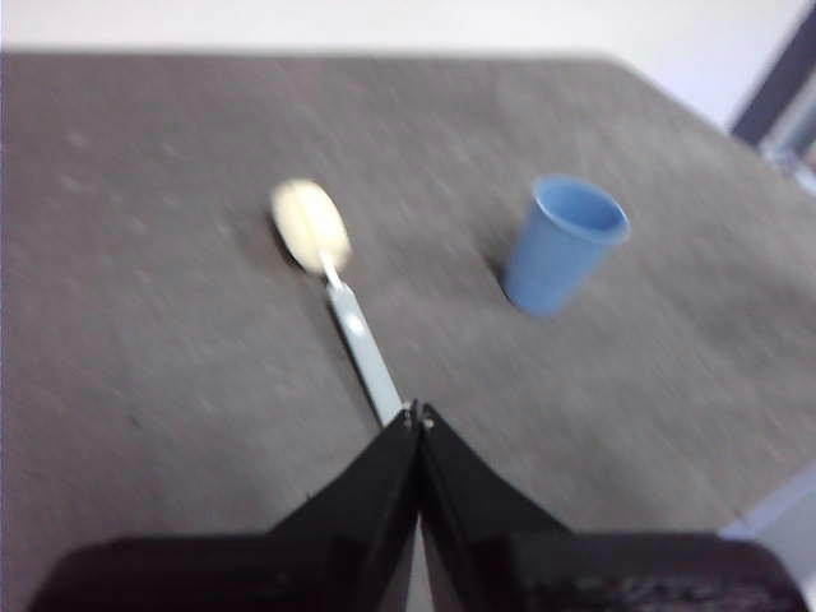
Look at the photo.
Prompt: Does the end effector need a leftward or rightward shift to align with the cup?
Response: right

Prompt: The gripper tips — how far from the grey handle?
Response: about 32.2 cm

Prompt: From this vantage point, how far off is the cup?
Response: about 46.9 cm

